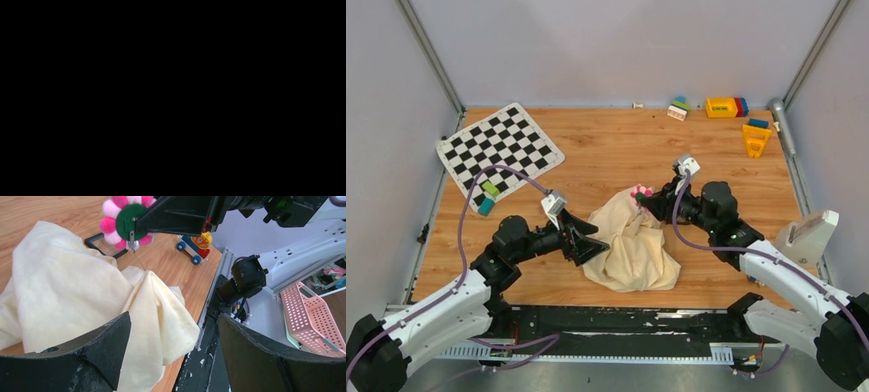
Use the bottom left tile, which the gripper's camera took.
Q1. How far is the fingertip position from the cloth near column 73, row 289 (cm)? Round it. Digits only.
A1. 13

